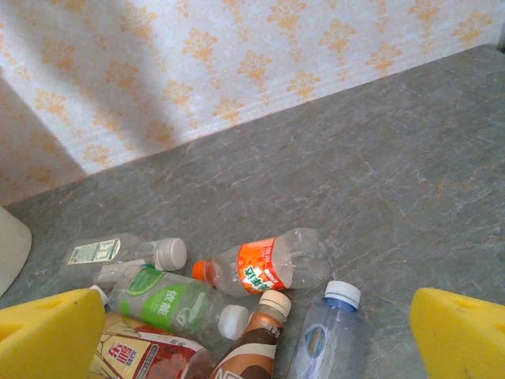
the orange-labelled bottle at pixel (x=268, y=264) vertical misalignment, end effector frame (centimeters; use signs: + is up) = -13
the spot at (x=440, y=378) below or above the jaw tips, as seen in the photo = below
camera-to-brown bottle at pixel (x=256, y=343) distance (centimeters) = 28
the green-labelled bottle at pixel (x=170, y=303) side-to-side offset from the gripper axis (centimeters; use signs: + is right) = -9
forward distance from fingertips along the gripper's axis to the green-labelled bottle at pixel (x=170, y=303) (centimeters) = 16
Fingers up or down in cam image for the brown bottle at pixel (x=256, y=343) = down
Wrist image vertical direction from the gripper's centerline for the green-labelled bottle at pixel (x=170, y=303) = down
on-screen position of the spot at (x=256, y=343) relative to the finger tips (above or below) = below
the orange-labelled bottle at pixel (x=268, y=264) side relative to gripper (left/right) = right
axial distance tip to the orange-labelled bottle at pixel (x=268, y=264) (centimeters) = 18
